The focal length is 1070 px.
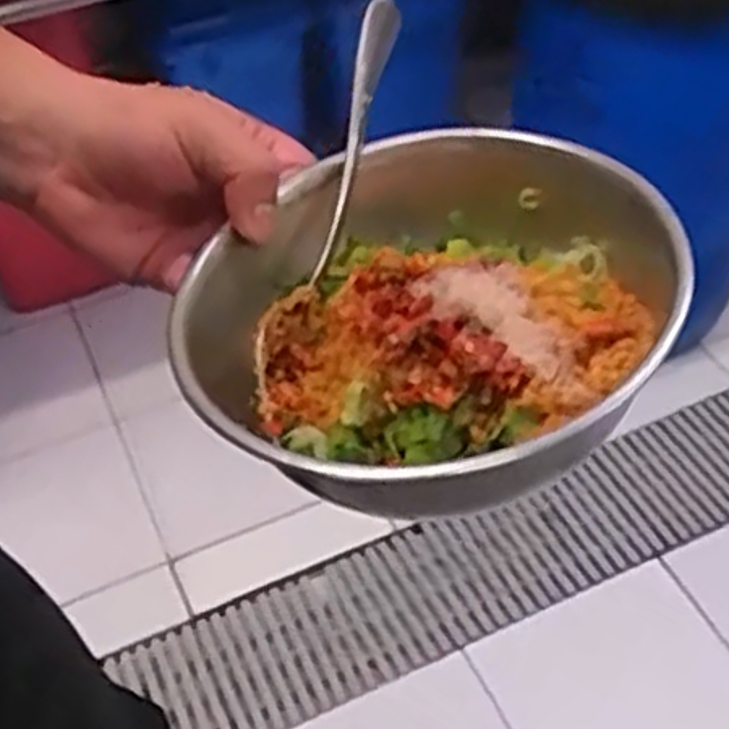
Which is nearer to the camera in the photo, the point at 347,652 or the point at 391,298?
the point at 391,298

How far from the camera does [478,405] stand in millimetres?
344

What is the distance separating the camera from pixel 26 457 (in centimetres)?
158.6

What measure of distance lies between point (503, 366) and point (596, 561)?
1.17 m

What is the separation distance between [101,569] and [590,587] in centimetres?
65.7

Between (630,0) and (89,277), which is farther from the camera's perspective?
(89,277)

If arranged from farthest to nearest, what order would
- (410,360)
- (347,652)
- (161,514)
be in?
(161,514), (347,652), (410,360)

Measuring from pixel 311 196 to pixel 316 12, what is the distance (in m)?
1.35

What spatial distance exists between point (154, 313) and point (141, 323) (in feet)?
0.10

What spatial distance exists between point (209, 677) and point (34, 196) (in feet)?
3.48

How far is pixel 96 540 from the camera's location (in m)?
1.50

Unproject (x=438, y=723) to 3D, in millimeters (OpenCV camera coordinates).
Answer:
(90, 438, 1314)

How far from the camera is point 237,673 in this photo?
1373 mm

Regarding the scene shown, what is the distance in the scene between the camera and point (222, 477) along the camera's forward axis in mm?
1562

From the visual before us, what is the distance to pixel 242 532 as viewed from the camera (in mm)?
1504

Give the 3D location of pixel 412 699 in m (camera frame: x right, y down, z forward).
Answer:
(0.059, 0.414, 1.333)

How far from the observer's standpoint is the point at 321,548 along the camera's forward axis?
146.3cm

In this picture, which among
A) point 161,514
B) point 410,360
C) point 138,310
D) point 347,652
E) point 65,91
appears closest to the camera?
point 410,360

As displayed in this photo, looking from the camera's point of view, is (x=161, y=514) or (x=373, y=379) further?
(x=161, y=514)

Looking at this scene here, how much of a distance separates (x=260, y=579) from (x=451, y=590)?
0.26 metres

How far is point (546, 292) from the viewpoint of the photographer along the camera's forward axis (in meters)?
0.37

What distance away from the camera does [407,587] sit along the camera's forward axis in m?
1.46

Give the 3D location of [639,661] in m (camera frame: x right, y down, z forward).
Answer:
(0.344, 0.372, 1.337)
